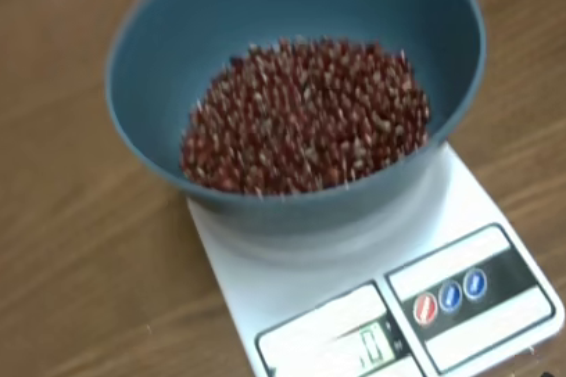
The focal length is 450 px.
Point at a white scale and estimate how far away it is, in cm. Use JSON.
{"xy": [387, 304], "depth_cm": 22.6}
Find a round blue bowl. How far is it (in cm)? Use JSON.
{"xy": [181, 36], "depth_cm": 24.0}
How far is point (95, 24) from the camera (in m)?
0.383
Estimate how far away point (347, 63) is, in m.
0.254
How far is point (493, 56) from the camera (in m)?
0.319
